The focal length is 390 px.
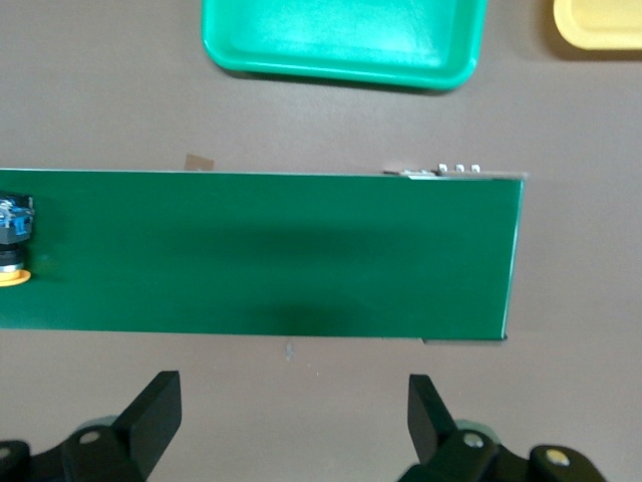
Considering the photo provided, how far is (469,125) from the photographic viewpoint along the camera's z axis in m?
0.387

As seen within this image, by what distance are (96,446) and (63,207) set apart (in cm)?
30.3

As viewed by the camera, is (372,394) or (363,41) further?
(372,394)

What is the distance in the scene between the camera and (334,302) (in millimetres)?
355

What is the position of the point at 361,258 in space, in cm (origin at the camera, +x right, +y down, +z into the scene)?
(3.4, 1.4, 34.7)

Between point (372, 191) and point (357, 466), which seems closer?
point (372, 191)

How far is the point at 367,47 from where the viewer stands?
0.371 m

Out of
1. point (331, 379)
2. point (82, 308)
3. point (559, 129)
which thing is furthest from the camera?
point (331, 379)

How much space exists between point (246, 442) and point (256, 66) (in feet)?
1.384

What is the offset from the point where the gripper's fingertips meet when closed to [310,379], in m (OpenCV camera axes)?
(-0.004, 0.098, 0.286)

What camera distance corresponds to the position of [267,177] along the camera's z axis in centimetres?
33.2

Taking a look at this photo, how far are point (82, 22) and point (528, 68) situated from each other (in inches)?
17.06

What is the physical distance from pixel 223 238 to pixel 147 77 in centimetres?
18.4

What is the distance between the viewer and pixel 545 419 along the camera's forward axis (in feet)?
1.503

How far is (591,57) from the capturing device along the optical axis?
1.218 ft

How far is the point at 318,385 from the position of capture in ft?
1.480

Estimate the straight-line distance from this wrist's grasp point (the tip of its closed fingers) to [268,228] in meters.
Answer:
0.195

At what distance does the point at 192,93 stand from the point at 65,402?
1.280ft

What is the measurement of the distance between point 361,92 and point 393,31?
0.063 meters

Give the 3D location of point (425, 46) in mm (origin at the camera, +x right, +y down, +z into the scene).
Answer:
(98, -188, 370)

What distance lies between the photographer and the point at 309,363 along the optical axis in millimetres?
445

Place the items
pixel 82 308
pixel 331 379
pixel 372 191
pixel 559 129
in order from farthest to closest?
pixel 331 379 → pixel 559 129 → pixel 82 308 → pixel 372 191

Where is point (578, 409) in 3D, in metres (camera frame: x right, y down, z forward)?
(0.301, 0.197, 0.455)

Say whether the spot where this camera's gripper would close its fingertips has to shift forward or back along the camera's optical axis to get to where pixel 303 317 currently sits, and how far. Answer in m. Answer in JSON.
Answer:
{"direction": "forward", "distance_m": 0.193}

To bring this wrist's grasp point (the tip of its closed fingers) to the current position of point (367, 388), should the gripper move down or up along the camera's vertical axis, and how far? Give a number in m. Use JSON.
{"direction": "down", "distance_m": 0.110}

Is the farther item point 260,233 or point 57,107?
point 57,107

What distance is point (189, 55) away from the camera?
1.233 feet
